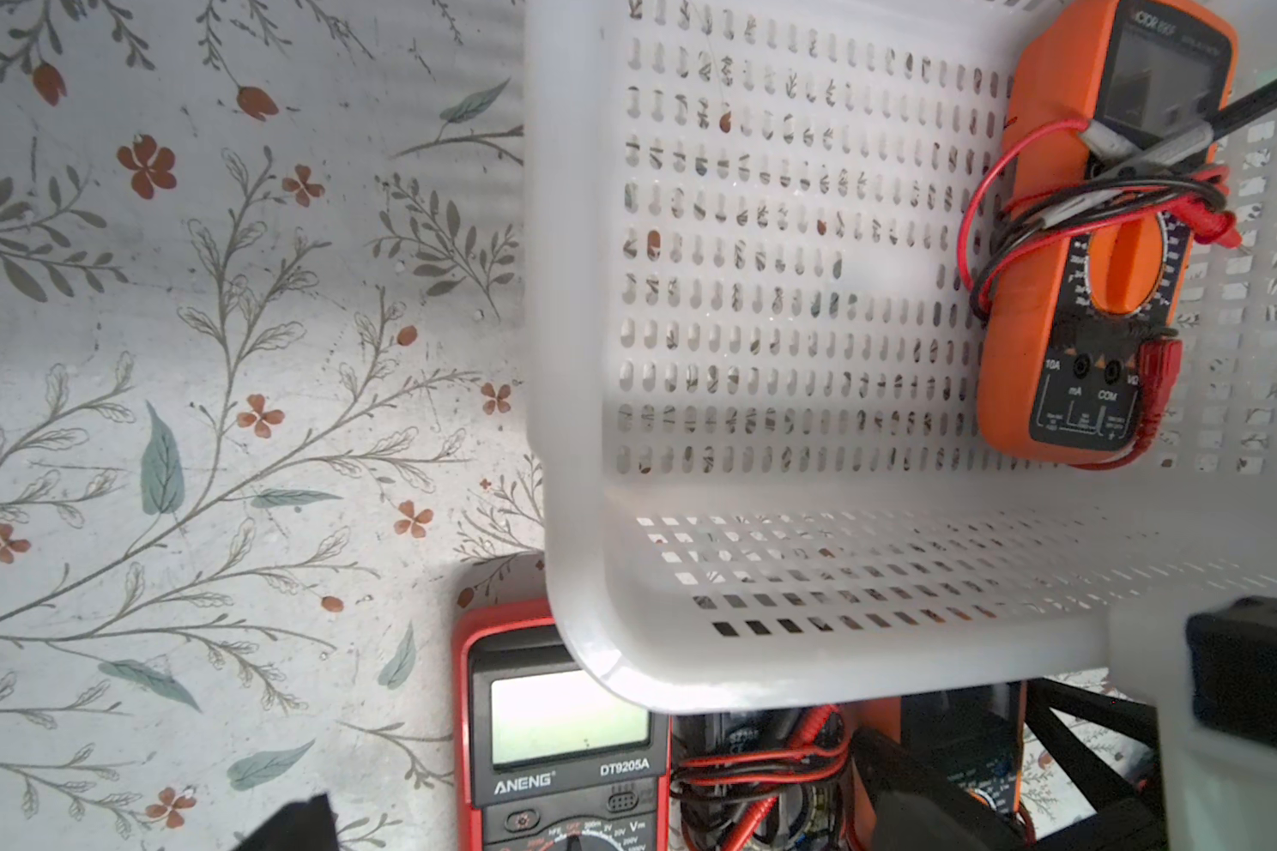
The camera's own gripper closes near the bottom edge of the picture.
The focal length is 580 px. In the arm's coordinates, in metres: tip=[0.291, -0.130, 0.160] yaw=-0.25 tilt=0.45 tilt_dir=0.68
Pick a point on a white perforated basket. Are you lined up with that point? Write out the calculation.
White perforated basket: pixel (755, 542)
Going straight down, the gripper lands at: (503, 606)
Error right in the image: about 0.095 m
Error up in the image: about 0.020 m
Image right, in the arm's axes = (cos(yaw), sin(yaw)) = (cos(-0.25), sin(-0.25)) = (0.969, -0.247)
Image up, in the arm's axes = (-sin(yaw), cos(yaw)) = (0.247, 0.969)
Move = error right * image right + error up * image up = 0.095 * (0.969, -0.247) + 0.020 * (0.247, 0.969) = (0.097, -0.004) m
Target = tip + move = (0.291, -0.130) + (0.097, -0.004) = (0.388, -0.134) m
Distance to move = sqrt(0.097^2 + (-0.004)^2) = 0.097 m
Lined up (within 0.02 m)? 0.097 >= 0.02, so no
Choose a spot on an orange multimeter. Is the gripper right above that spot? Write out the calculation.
Orange multimeter: pixel (1092, 256)
Going straight down, the gripper lands at: (503, 606)
Error right in the image: about 0.243 m
Error up in the image: about 0.127 m
Image right, in the arm's axes = (cos(yaw), sin(yaw)) = (cos(-0.25), sin(-0.25)) = (0.969, -0.247)
Image up, in the arm's axes = (-sin(yaw), cos(yaw)) = (0.247, 0.969)
Move = error right * image right + error up * image up = 0.243 * (0.969, -0.247) + 0.127 * (0.247, 0.969) = (0.267, 0.063) m
Target = tip + move = (0.291, -0.130) + (0.267, 0.063) = (0.558, -0.067) m
Distance to move = sqrt(0.267^2 + 0.063^2) = 0.274 m
Lined up (within 0.02 m)? 0.274 >= 0.02, so no
